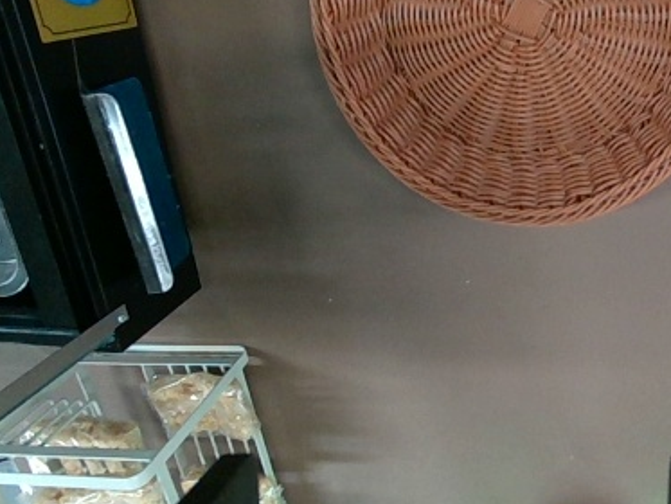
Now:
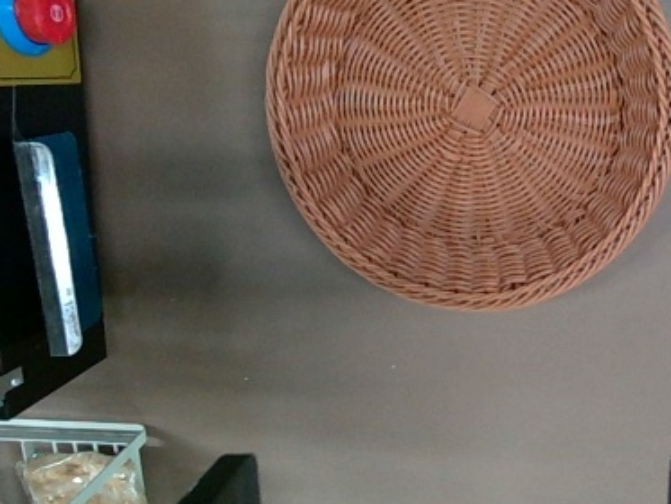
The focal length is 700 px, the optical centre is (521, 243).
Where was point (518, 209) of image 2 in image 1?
[580, 118]
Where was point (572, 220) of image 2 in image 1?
[638, 125]
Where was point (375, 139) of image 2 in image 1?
[427, 56]
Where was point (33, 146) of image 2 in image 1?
[100, 97]
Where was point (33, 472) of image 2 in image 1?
[155, 392]
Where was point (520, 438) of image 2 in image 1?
[598, 345]
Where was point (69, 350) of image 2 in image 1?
[163, 287]
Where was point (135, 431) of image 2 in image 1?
[237, 352]
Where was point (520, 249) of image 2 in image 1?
[585, 159]
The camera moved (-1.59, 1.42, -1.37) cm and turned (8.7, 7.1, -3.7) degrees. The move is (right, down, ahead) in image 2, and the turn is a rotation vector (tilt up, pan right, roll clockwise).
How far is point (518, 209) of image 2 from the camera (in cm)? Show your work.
In image 1: (580, 118)
Lens distortion: small
Corrected for the turn = (580, 118) rotated by (-8.7, -7.1, 3.7) degrees = (497, 227)
Parallax in x = 497 − 518 = -21 px
Pixels from centre = 497 − 521 = -24 px
Depth = (focal length × move right − pixels from centre × move ahead) ÷ parallax = (700 × (-1.59) − (-24) × (-1.37)) ÷ (-21) = (-1113 − 32.88) ÷ (-21) = -1145.88 ÷ (-21) = 54.6 cm
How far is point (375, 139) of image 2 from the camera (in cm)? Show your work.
In image 1: (427, 56)
Lens distortion: small
Corrected for the turn = (427, 56) rotated by (-8.7, -7.1, 3.7) degrees = (350, 155)
Parallax in x = 350 − 375 = -25 px
Pixels from centre = 350 − 521 = -171 px
Depth = (focal length × move right − pixels from centre × move ahead) ÷ parallax = (700 × (-1.59) − (-171) × (-1.37)) ÷ (-25) = (-1113 − 234.27) ÷ (-25) = -1347.27 ÷ (-25) = 53.9 cm
